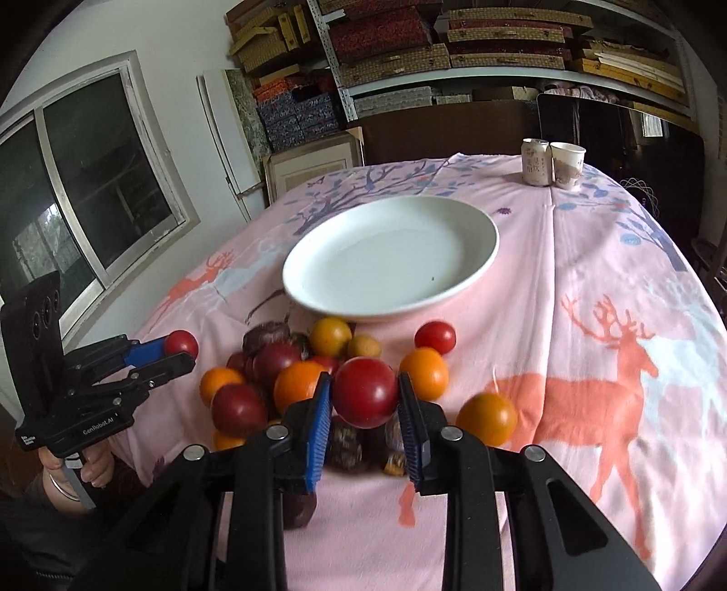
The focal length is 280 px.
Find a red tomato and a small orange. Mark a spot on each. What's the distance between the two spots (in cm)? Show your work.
Red tomato: at (437, 335), depth: about 21.1 cm
Small orange: at (425, 366), depth: about 18.4 cm
Difference across the image: about 2.4 cm
Depth difference = 21.1 - 18.4 = 2.7 cm
Distance = sqrt(difference across the image^2 + depth difference^2) = sqrt(2.4^2 + 2.7^2) = 3.6 cm
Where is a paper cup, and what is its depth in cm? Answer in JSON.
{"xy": [569, 157], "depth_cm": 34.9}
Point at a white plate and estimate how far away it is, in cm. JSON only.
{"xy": [382, 259], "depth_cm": 34.5}
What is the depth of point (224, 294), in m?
0.40
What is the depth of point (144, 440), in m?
0.20
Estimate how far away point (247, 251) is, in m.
0.49
